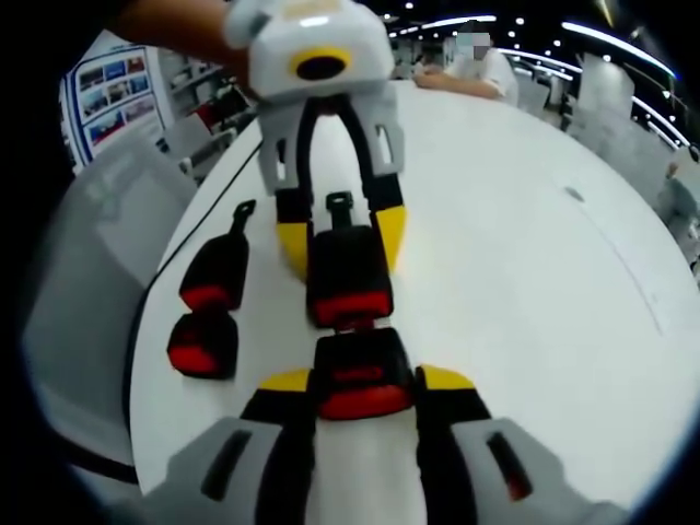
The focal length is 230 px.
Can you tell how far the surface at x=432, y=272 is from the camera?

172 mm

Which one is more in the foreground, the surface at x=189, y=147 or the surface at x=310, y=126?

the surface at x=310, y=126

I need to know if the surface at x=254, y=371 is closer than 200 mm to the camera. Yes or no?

yes

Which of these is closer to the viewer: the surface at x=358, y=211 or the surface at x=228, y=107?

the surface at x=358, y=211

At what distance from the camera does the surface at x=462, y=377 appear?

87 mm

